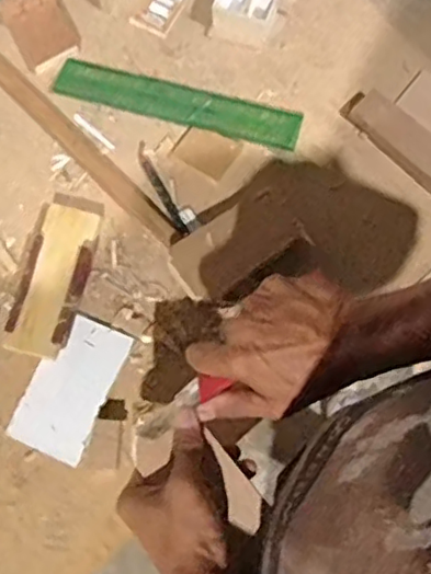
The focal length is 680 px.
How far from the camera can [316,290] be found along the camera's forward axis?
1.639 ft

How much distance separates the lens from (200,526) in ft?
1.494

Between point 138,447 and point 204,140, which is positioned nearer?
point 138,447

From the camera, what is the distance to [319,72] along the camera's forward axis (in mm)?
737

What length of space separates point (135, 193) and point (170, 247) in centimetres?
7.8

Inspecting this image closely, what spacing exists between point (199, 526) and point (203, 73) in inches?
18.76

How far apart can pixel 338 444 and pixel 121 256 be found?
1.063 ft

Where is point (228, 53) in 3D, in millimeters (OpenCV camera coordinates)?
(13, -247, 736)

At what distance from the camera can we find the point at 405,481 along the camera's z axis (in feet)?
1.124

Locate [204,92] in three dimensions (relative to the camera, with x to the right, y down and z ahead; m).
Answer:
(-0.012, -0.202, 0.720)

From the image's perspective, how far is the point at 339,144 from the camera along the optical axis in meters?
0.712

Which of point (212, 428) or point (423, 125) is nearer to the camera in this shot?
point (212, 428)

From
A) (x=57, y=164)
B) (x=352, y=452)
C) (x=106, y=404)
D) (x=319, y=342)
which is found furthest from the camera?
(x=57, y=164)

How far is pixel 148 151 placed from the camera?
69.8 centimetres

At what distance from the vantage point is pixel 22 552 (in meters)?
0.576

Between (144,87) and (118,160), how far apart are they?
0.087 meters

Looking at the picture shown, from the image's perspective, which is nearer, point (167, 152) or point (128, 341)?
point (128, 341)

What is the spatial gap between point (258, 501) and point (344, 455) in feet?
0.411

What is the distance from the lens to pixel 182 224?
0.674m

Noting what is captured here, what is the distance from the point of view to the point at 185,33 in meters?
0.745

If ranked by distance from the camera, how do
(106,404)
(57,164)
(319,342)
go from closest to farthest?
1. (319,342)
2. (106,404)
3. (57,164)

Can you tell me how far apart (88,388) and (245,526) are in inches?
8.12

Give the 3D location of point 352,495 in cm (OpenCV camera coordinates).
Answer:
(7.5, 11.5, 36.7)
